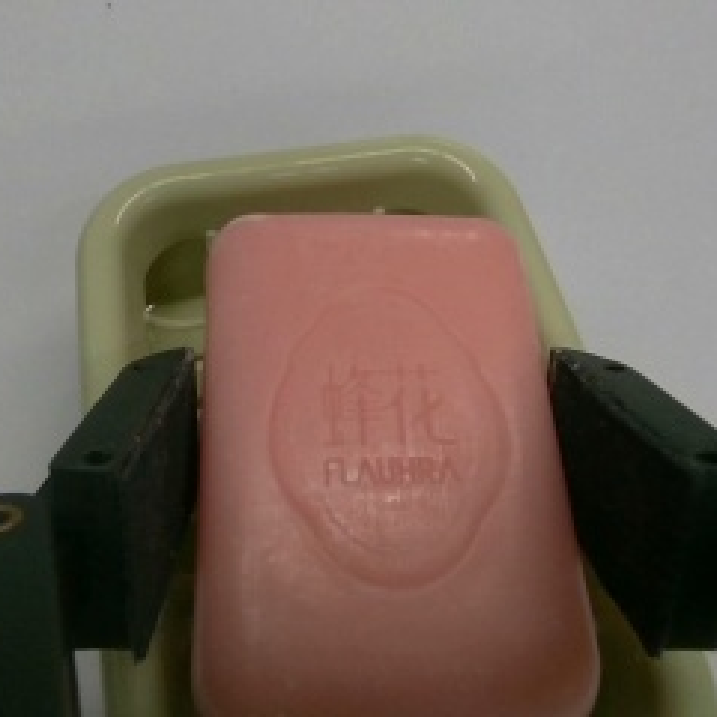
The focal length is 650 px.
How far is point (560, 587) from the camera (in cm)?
7.4
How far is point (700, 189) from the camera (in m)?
0.167
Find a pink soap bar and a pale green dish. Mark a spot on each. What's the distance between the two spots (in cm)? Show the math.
Pink soap bar: at (392, 598), depth ≈ 7.2 cm
Pale green dish: at (413, 174), depth ≈ 13.0 cm
Offset in the image plane ≈ 6.5 cm
Depth offset = 13.0 − 7.2 = 5.8 cm
Total distance = √(offset in the image plane² + depth offset²) = √(6.5² + 5.8²) = 8.7 cm
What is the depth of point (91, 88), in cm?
17.4
